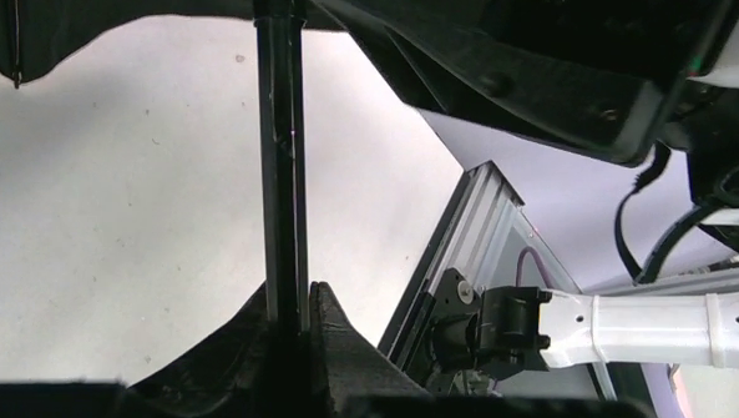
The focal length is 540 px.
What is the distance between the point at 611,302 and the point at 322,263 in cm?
28.0

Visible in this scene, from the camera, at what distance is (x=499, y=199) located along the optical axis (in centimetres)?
83.4

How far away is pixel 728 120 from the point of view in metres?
0.242

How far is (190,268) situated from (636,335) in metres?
0.401

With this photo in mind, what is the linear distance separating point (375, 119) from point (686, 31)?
0.535 meters

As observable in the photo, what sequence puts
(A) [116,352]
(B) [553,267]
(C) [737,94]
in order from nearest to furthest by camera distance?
(C) [737,94]
(A) [116,352]
(B) [553,267]

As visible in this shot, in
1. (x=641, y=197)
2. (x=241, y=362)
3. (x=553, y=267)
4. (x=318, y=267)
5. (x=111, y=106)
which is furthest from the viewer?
(x=553, y=267)

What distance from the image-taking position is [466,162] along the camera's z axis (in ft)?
2.790

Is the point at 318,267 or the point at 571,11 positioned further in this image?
the point at 318,267

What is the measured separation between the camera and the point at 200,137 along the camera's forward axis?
512mm

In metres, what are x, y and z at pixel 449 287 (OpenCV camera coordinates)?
(0.099, 0.099, 0.688)

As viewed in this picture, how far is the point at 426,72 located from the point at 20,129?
0.354 metres

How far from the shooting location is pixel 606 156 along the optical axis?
0.168m

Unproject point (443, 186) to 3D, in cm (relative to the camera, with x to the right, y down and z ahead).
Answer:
(9.8, -3.0, 75.1)

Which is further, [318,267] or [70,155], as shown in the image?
[318,267]

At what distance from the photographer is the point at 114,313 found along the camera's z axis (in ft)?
1.347

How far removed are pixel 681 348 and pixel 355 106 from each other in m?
0.424

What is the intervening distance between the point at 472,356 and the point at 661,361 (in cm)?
17.7

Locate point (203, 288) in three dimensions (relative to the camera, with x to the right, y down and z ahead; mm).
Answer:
(-149, 72, 470)

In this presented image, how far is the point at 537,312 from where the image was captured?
21.37 inches

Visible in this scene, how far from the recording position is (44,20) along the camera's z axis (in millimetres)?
410

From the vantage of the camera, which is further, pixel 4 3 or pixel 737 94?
pixel 4 3

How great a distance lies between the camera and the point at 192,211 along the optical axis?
1.590ft
